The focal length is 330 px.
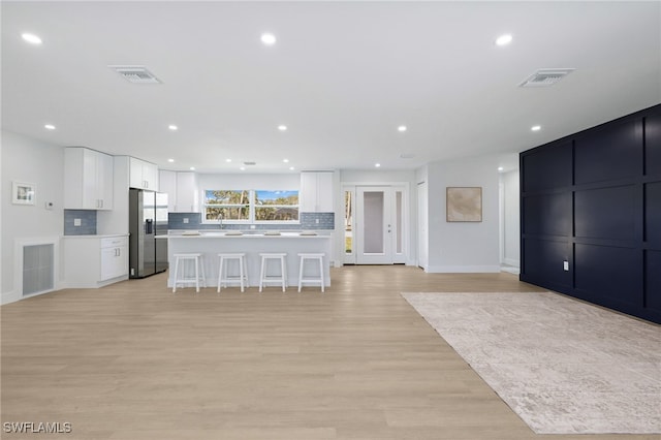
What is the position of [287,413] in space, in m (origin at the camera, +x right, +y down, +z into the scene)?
(-0.26, 1.19, 2.03)

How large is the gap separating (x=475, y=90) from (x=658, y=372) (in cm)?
281

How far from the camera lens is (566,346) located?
309 centimetres

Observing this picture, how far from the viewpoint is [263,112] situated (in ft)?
13.0

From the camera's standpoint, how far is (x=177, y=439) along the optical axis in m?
1.78

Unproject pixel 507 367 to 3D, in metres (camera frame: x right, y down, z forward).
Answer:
(1.42, 1.18, 2.65)

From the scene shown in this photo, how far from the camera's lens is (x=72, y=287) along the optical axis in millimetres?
5930

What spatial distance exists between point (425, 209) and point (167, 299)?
5.77 metres

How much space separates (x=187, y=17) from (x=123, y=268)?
236 inches

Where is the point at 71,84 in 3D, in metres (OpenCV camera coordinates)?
(-2.48, -1.30, 3.17)

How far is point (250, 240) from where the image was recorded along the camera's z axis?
607cm

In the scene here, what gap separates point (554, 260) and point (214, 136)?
237 inches

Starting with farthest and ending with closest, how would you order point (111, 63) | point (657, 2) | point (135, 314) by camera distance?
point (135, 314)
point (111, 63)
point (657, 2)

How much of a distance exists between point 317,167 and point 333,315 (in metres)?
4.82

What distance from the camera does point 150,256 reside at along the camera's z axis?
23.6 feet

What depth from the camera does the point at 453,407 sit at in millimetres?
2092

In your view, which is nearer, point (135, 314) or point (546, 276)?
point (135, 314)

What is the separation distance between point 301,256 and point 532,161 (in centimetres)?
470

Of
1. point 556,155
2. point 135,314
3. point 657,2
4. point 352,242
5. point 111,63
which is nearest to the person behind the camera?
point 657,2

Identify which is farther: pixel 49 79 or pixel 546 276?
pixel 546 276

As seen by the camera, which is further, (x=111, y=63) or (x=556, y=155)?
(x=556, y=155)

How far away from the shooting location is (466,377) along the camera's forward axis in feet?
8.14

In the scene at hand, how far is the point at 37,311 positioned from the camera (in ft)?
14.3
